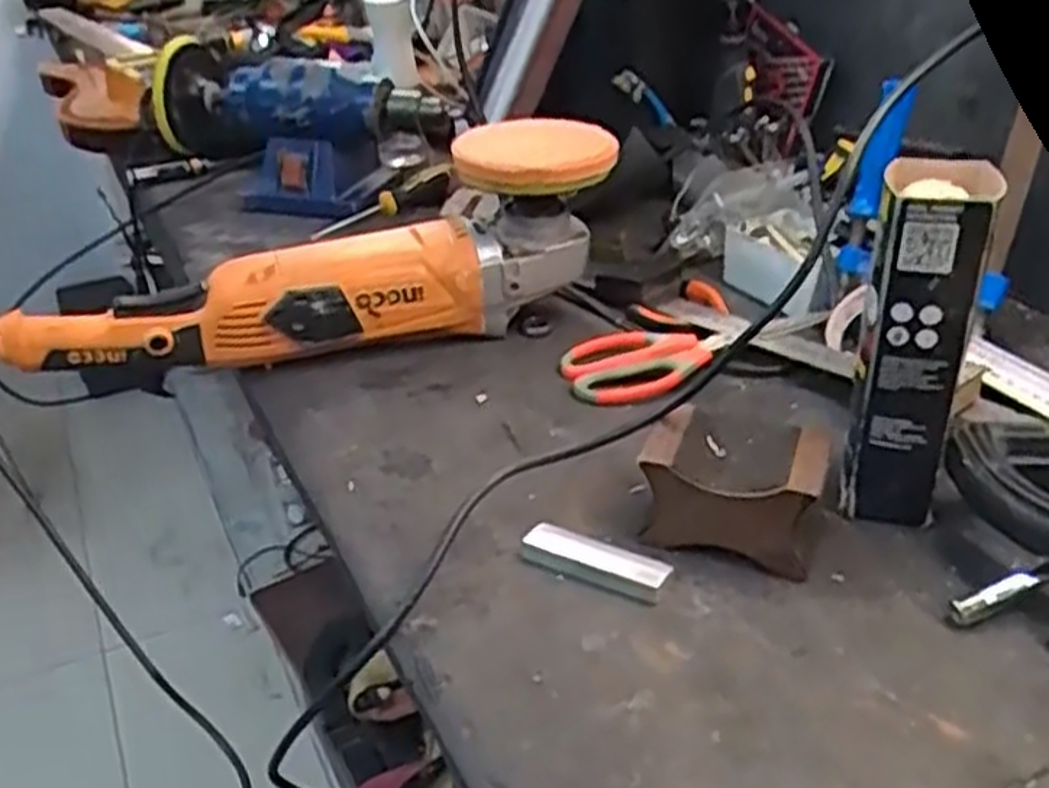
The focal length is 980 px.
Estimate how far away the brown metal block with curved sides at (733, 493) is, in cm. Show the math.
Opposite edges: (636, 460), (821, 497)
Real span ≈ 10.4 cm
Span in pixels = √((821 - 636)² + (497 - 460)²) = 189 px
Distance from the camera = focal length · real span / span in pixels = 980 · 10.4 / 189 = 53.9 cm
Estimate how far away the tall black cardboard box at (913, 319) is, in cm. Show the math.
Opposite edges: (948, 160), (890, 523)
Real span ≈ 20.2 cm
Span in pixels = √((948 - 890)² + (523 - 160)²) = 368 px
Distance from the camera = focal length · real span / span in pixels = 980 · 20.2 / 368 = 53.8 cm
